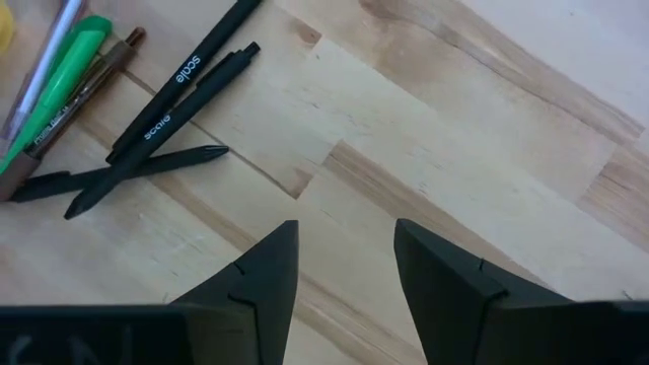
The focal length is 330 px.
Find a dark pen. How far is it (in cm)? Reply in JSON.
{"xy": [217, 80], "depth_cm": 19.0}
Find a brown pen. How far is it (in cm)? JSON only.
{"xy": [112, 62], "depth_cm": 19.7}
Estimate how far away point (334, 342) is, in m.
0.191
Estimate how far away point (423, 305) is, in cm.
8.6
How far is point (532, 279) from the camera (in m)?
0.183
